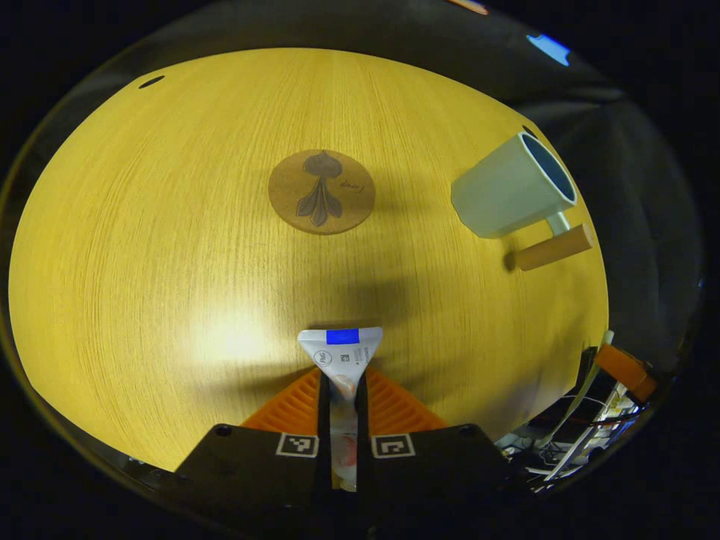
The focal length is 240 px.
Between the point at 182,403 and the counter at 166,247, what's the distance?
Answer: about 5.1 in
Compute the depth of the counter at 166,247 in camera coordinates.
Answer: about 5.2 in
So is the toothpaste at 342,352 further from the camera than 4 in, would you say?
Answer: yes
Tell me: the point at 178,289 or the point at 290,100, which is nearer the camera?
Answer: the point at 178,289
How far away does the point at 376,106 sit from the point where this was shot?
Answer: about 8.7 in
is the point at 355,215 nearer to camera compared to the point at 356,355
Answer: no
